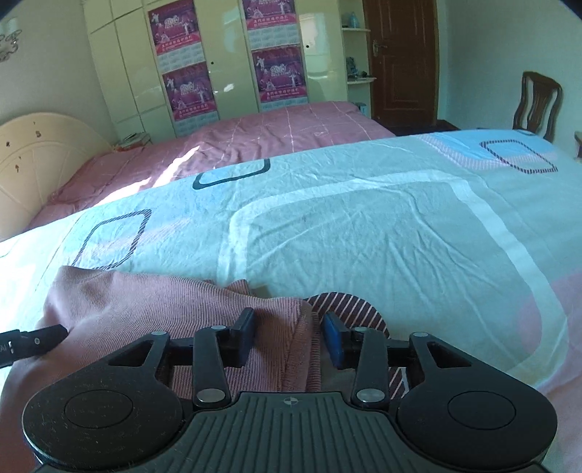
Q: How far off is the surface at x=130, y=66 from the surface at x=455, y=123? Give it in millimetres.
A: about 3216 millimeters
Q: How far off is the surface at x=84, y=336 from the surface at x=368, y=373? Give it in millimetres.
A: about 172 millimeters
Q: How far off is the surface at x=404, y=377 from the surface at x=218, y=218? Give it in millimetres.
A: about 220 millimeters
